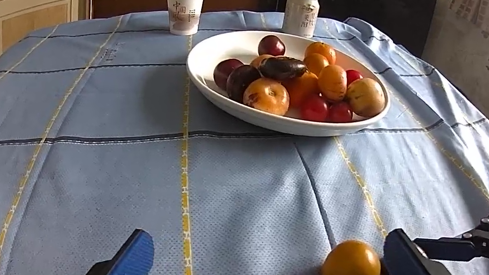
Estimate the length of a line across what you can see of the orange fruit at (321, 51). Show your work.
Real size ≈ 4.4 cm
Endpoints: (307, 47), (336, 56)
Size in pixels = sqrt((336 - 307)^2 + (56 - 47)^2) = 30 px
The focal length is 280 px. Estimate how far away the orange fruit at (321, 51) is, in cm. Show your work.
Distance from the camera = focal length * real size / size in pixels = 280 * 4.4 / 30 = 41.1 cm
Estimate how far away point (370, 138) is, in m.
0.316
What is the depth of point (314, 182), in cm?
24.6
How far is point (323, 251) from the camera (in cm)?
19.5
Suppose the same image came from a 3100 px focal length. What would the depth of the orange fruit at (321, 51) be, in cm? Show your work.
Distance from the camera = focal length * real size / size in pixels = 3100 * 4.4 / 30 = 454.7 cm
